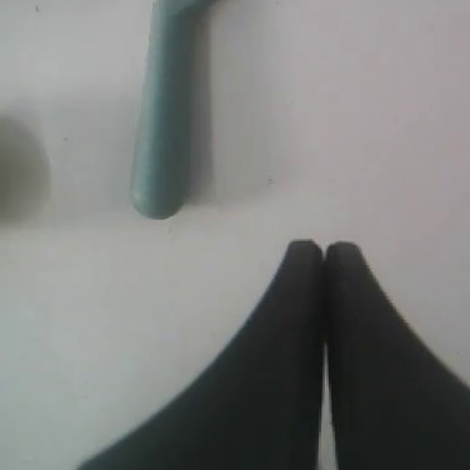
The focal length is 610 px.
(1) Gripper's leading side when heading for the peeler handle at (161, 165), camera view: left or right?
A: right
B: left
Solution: B: left
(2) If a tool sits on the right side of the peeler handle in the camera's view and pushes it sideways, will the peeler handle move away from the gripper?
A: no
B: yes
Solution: B: yes
